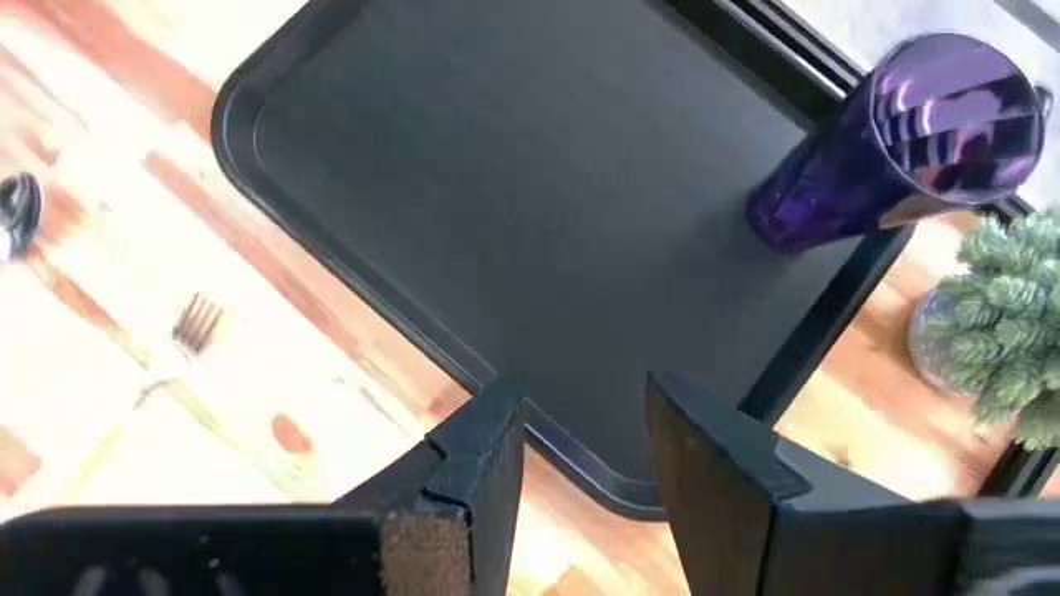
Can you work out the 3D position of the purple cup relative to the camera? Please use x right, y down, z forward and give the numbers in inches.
9.0, -3.5, 12.5

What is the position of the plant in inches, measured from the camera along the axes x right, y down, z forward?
10.6, 0.7, 12.3

